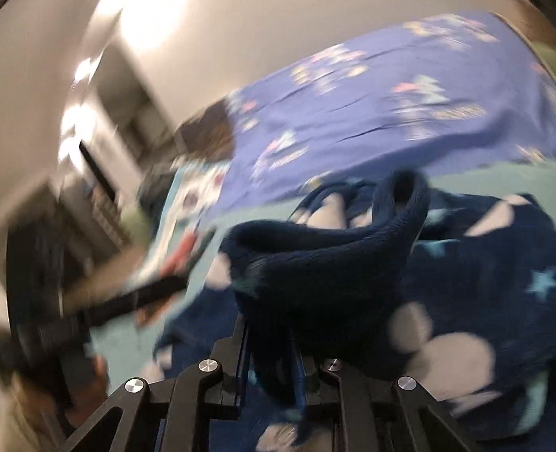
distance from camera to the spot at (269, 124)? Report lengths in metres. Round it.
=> About 1.00 metres.
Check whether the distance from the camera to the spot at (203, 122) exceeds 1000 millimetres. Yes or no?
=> yes
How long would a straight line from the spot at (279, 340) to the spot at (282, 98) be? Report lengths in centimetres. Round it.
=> Straight line: 107 centimetres.
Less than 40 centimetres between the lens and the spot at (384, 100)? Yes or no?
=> no
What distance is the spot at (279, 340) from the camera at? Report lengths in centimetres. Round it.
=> Somewhere near 10 centimetres.
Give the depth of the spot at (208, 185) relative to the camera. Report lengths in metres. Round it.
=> 1.11 metres from the camera.
